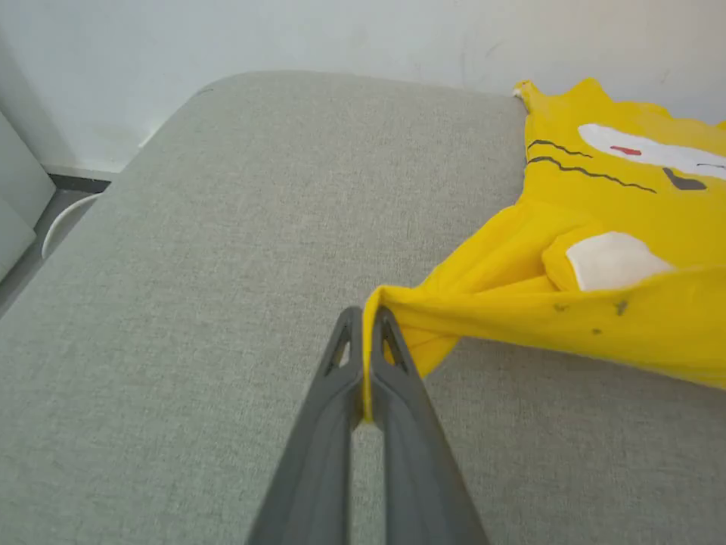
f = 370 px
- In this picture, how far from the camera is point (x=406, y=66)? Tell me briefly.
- Approximately 20.4 in.
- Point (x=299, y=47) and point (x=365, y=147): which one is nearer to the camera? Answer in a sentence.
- Point (x=365, y=147) is in front.
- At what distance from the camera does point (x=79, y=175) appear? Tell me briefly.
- 33.5 in.
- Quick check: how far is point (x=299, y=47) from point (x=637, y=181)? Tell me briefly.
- Around 18.8 in.
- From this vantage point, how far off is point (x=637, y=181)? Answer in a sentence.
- I'd estimate 9.5 in.
